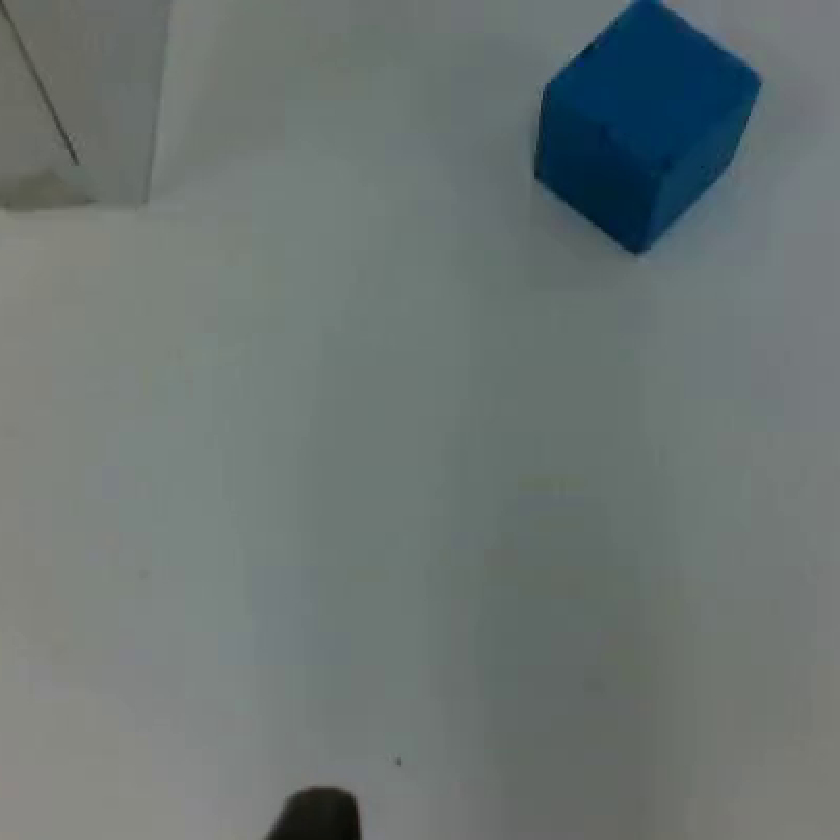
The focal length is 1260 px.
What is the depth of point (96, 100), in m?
0.39
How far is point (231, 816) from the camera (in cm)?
38.1
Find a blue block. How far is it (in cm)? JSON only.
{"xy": [647, 115], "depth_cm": 39.6}
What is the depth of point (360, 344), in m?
0.43
